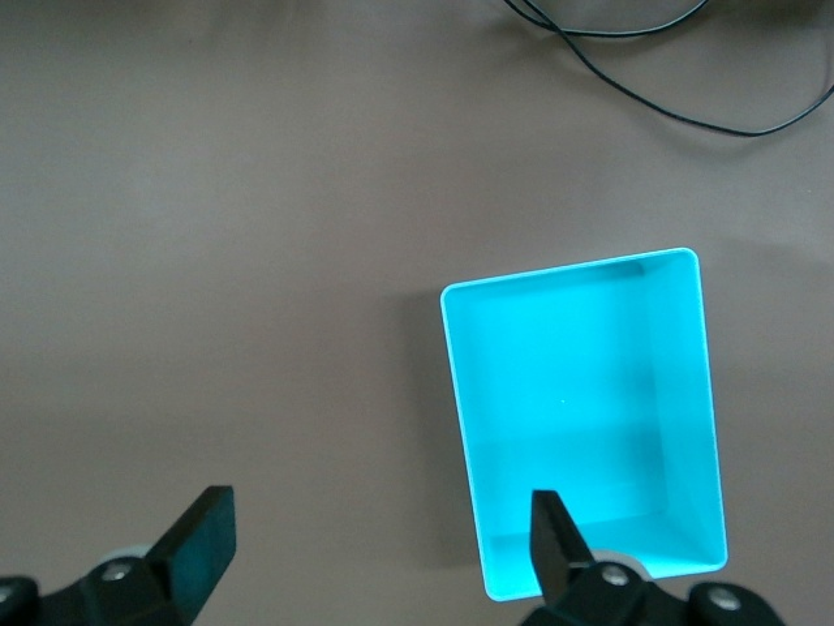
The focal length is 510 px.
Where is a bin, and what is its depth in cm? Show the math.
Position in the image: (579, 419)
Opposite edges: (567, 267), (607, 550)
Apparent span = sqrt((607 - 567)^2 + (550 - 267)^2) = 286 px
Physical span ≈ 32.2 cm
Depth = focal length * physical span / apparent span = 510 * 32.2 / 286 = 57.4 cm
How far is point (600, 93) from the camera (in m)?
0.552
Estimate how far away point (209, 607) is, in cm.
61.3
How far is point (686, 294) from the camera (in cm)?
49.8
